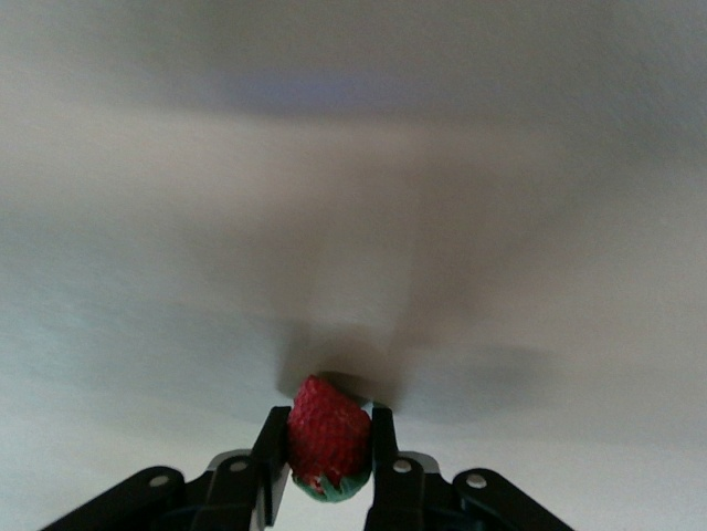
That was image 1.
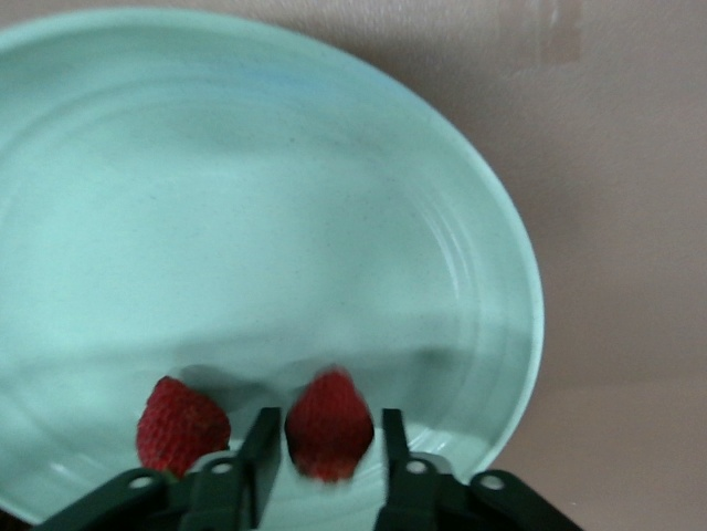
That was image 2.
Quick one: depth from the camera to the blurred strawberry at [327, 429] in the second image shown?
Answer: ~13.8 centimetres
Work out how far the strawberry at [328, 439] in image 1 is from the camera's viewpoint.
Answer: ~13.3 centimetres
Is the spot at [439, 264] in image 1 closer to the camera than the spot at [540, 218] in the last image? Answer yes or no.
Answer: yes
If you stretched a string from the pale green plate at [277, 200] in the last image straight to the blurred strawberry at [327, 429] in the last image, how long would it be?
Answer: ~7.4 centimetres
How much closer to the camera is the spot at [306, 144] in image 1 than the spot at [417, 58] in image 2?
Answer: 2.5 centimetres
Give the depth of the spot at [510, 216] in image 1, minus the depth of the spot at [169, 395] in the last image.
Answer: -4.9 centimetres
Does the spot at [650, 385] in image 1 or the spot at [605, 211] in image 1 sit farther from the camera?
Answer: the spot at [650, 385] in image 1
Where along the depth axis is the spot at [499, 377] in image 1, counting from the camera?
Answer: ~13.3 centimetres
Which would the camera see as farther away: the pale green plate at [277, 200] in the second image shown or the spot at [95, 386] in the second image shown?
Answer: the spot at [95, 386] in the second image shown
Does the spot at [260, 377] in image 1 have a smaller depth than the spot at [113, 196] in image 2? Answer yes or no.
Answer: no
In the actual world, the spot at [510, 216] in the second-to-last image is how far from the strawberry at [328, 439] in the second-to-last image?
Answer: ~8.6 centimetres
